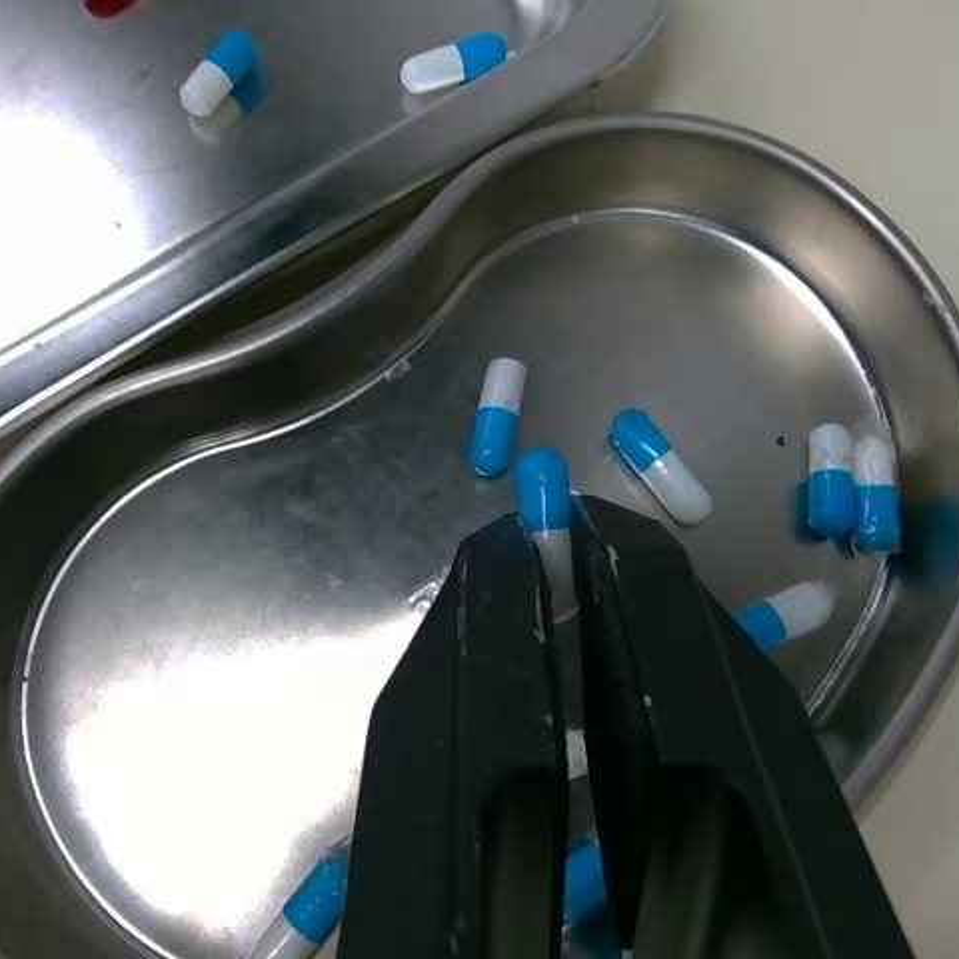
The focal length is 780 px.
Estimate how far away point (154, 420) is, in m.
0.126
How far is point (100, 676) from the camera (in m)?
0.123
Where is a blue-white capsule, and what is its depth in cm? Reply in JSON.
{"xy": [450, 64], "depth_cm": 16.3}
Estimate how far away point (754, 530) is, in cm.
13.9
